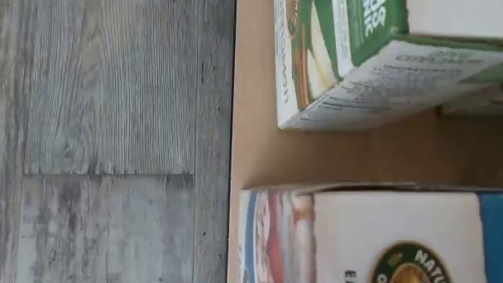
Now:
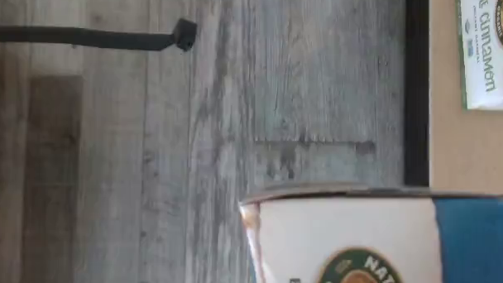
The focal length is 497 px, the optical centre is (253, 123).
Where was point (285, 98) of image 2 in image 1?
[72, 114]
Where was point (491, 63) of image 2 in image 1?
[285, 62]
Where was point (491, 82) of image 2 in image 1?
[286, 90]
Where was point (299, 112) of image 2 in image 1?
[90, 133]
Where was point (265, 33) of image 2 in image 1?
[50, 27]
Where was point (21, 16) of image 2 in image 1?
out of view
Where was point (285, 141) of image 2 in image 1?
[68, 173]
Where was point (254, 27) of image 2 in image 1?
[34, 19]
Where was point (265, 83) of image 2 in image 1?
[45, 94]
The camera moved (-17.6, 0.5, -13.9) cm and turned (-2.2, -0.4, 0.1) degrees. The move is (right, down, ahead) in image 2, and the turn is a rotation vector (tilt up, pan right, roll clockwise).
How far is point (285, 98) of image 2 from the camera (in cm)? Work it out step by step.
Match in image 1: (72, 114)
Lens distortion: small
Without the rotation = (72, 114) rotated by (2.2, 0.4, -0.1) degrees = (76, 95)
Parallax in x = 76 - 285 = -209 px
Pixels from centre = 76 - 253 = -177 px
Depth = (focal length * move right - pixels from centre * move ahead) / parallax = (497 * (-17.6) - (-177) * (-13.9)) / (-209) = (-8747.2 - 2460.3) / (-209) = -11207.5 / (-209) = 53.6 cm
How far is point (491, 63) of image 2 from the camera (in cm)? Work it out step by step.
Match in image 1: (285, 62)
Lens distortion: small
Without the rotation = (285, 62) rotated by (2.2, 0.4, -0.1) degrees = (289, 42)
Parallax in x = 289 - 491 = -202 px
Pixels from centre = 289 - 253 = 36 px
Depth = (focal length * move right - pixels from centre * move ahead) / parallax = (497 * (-17.6) - 36 * (-13.9)) / (-202) = (-8747.2 - (-500.4)) / (-202) = -8246.8 / (-202) = 40.8 cm
